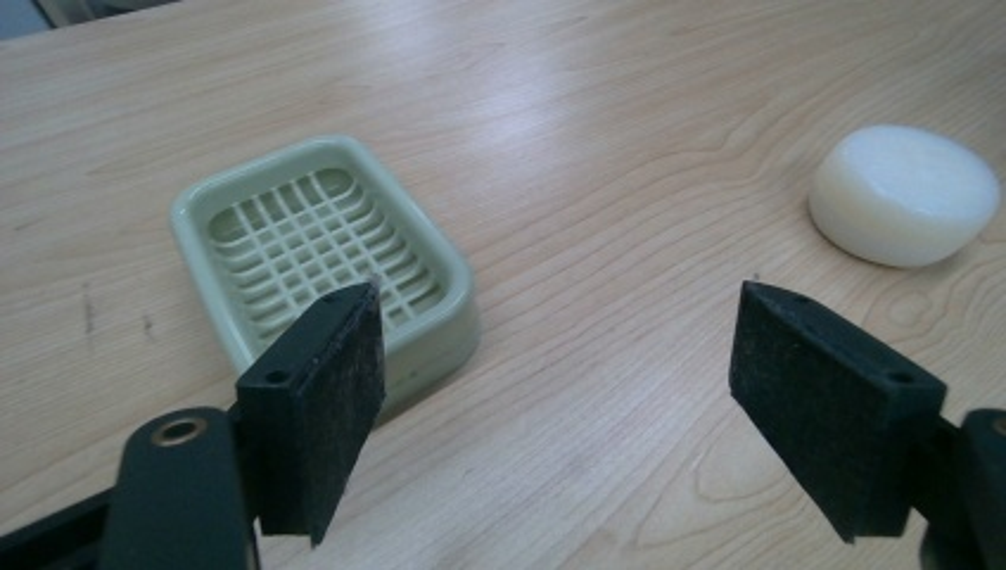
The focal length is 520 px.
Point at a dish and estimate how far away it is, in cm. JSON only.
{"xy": [321, 255], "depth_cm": 21.0}
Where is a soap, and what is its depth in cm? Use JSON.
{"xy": [905, 193], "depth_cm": 20.8}
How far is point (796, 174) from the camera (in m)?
0.267
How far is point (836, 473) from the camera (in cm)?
7.4
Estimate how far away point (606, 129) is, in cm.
29.1
